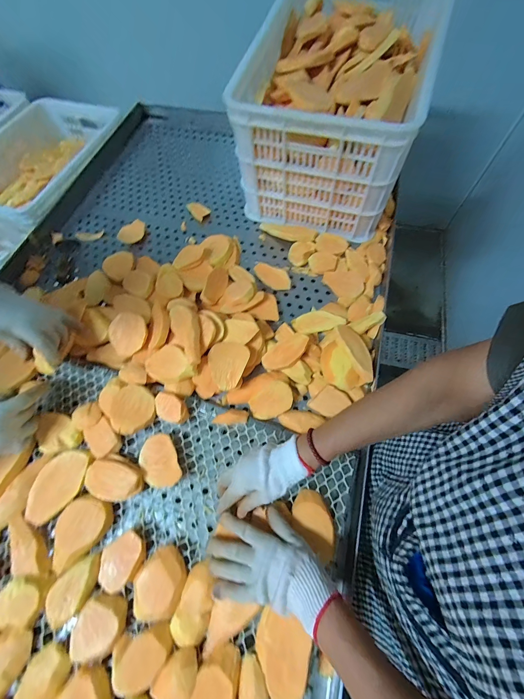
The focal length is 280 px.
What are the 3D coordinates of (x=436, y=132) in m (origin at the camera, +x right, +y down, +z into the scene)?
(0.611, -0.757, 0.978)

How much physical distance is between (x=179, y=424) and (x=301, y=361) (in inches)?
10.41

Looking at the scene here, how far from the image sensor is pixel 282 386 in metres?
0.529

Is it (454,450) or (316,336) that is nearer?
(454,450)

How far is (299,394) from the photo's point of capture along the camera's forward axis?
0.551 m

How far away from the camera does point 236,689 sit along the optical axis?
0.358 metres

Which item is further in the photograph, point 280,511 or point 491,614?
point 280,511

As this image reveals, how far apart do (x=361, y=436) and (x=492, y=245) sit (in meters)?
1.186

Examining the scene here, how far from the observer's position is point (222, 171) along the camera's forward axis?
832 mm

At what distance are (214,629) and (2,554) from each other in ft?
1.181

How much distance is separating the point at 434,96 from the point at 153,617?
149.6 cm

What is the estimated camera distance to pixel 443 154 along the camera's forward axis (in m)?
1.085

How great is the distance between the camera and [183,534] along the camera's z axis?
1.503 ft

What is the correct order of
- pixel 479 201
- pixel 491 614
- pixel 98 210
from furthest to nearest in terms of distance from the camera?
pixel 479 201 → pixel 98 210 → pixel 491 614

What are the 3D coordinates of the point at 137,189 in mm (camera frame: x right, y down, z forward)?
(-364, -468, 820)

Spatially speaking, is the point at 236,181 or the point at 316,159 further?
the point at 236,181

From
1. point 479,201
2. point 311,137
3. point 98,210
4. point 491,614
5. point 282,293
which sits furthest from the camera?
point 479,201

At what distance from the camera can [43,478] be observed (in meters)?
0.476

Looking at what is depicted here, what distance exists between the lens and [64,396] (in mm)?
548

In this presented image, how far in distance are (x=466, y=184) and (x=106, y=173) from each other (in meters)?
1.487

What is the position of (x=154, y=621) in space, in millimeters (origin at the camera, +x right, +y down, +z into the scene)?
(-153, 386, 397)

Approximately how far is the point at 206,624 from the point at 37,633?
0.803 ft

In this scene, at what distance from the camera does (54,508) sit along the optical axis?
0.461 m
